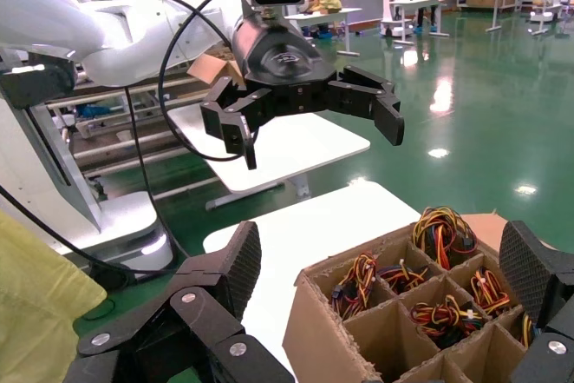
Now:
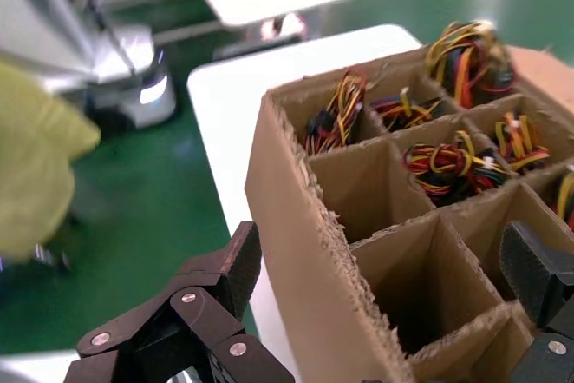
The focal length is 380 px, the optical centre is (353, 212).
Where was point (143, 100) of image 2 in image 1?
[144, 255]
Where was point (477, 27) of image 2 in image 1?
[444, 210]
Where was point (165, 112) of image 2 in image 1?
[163, 263]
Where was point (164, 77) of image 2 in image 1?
[164, 233]
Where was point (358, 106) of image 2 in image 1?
[373, 278]
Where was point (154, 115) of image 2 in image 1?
[153, 266]
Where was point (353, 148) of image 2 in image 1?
[373, 309]
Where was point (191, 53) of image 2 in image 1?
[184, 206]
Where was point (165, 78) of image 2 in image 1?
[164, 234]
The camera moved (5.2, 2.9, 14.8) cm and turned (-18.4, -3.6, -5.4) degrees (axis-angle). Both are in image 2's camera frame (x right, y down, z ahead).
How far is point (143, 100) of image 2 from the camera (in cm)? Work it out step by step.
In image 1: (144, 255)
Lens distortion: small
Corrected for the turn = (144, 255) rotated by (18.4, 3.6, 5.4) degrees = (172, 113)
Shift in x = 172 − 143 = 29 px
Pixels from centre = 172 − 353 = -181 px
Depth = (focal length × move right − pixels from centre × move ahead) ÷ shift = (380 × 5.2 − (-181) × 14.8) ÷ 29 = (1976 − (-2678.8)) ÷ 29 = 4654.8 ÷ 29 = 160.5 cm
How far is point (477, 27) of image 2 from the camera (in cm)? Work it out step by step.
In image 1: (444, 210)
Lens distortion: small
Corrected for the turn = (444, 210) rotated by (18.4, 3.6, 5.4) degrees = (481, 93)
Shift in y = 93 − 27 = 66 px
Pixels from centre = 93 − 212 = -119 px
Depth = (focal length × move down − pixels from centre × move ahead) ÷ shift = (380 × 2.9 − (-119) × 14.8) ÷ 66 = (1102 − (-1761.2)) ÷ 66 = 2863.2 ÷ 66 = 43.4 cm
